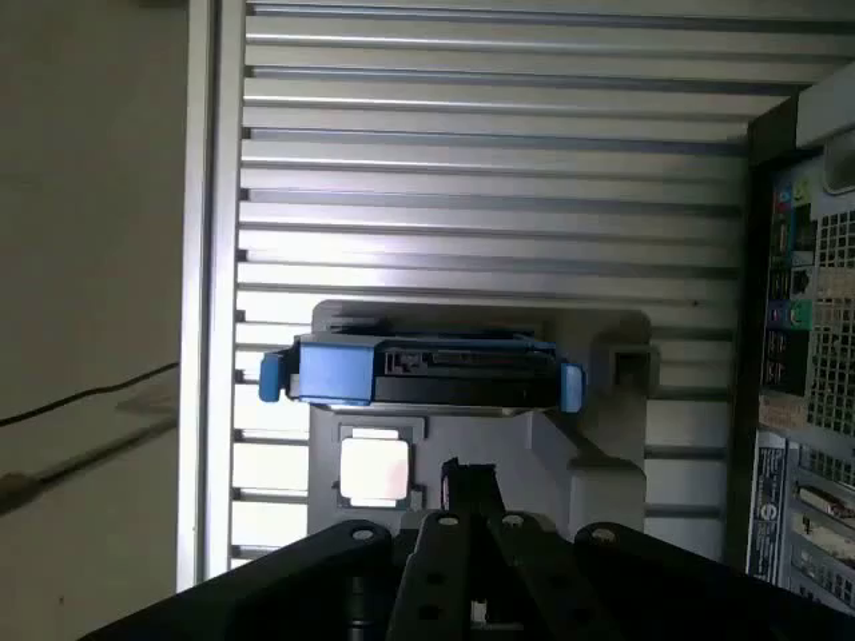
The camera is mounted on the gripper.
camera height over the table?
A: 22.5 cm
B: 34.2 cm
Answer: B
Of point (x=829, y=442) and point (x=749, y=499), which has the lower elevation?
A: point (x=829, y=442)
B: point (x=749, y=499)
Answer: B
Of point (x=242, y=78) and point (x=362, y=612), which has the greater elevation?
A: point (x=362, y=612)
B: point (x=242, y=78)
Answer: A
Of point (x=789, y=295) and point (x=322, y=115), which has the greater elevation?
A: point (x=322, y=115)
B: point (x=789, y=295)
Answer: B
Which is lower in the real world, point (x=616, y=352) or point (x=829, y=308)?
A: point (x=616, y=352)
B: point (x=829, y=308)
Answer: A
